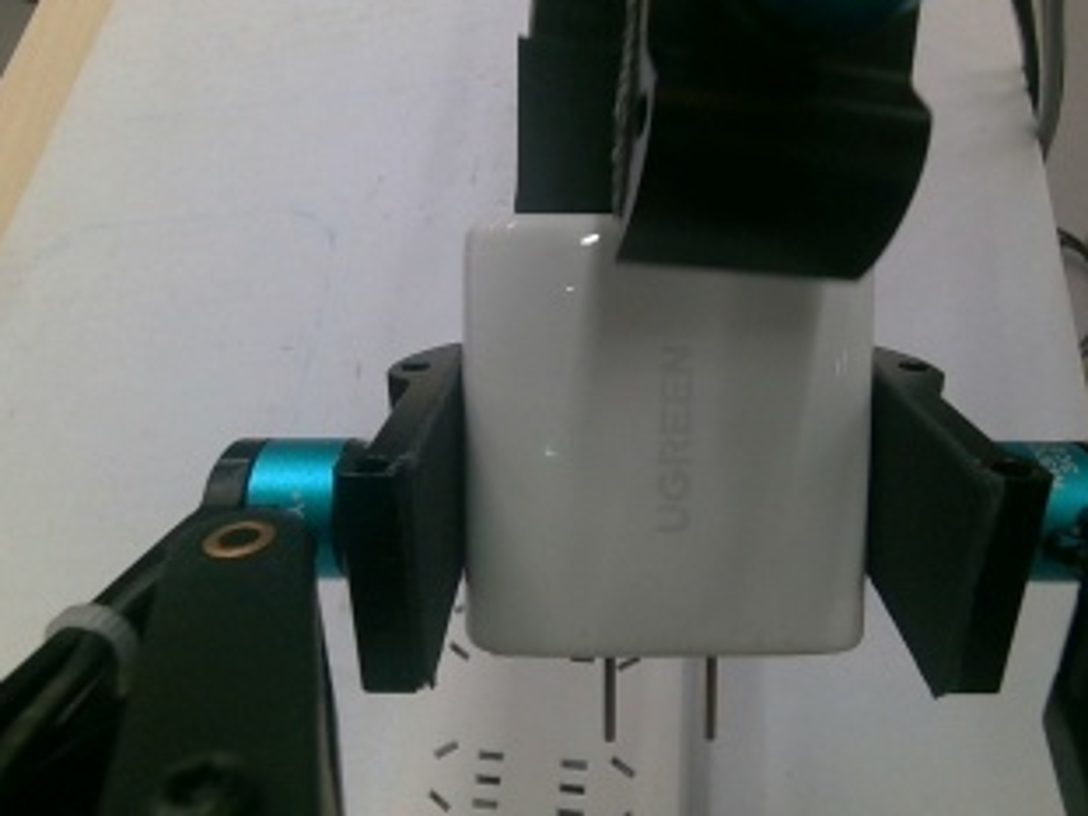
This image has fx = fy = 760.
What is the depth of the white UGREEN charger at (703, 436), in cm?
9.4
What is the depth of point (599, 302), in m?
0.091
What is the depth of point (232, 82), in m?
0.425
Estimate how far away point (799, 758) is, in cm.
23.1
